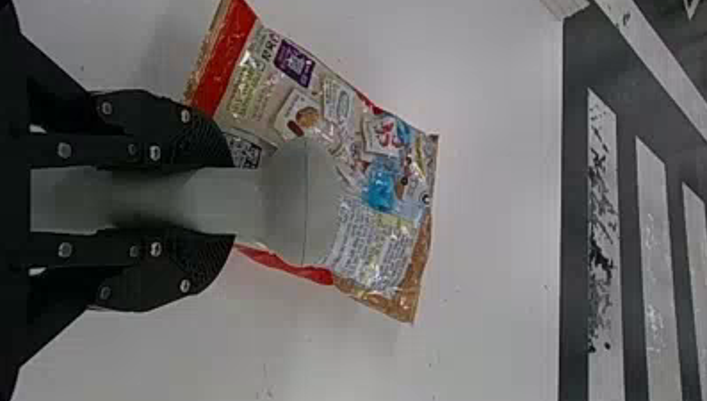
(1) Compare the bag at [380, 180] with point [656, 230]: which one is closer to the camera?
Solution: It looks like the bag at [380, 180] is nearer.
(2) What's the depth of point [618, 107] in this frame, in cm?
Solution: 277 centimeters or so.
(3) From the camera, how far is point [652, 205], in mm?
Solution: About 2849 millimeters.
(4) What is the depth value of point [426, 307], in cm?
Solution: Point [426, 307] sits about 37 centimeters away.
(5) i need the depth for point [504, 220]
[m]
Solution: It's roughly 0.46 meters from the lens.
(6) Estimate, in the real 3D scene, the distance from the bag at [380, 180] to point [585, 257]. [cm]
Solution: Roughly 224 centimeters in a straight line.
